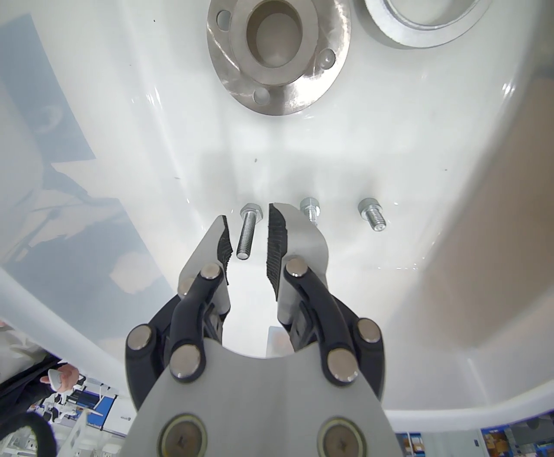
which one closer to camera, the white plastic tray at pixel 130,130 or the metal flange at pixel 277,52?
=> The metal flange is nearer.
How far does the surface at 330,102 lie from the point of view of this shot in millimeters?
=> Its depth is about 97 mm.
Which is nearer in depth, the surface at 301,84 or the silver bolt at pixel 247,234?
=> The surface at 301,84 is nearer.
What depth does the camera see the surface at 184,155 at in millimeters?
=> The camera is 124 mm from the surface at 184,155.
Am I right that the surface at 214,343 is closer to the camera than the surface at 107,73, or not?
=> Yes.
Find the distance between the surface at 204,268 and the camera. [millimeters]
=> About 88 mm.
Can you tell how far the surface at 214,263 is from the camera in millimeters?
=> The camera is 90 mm from the surface at 214,263.
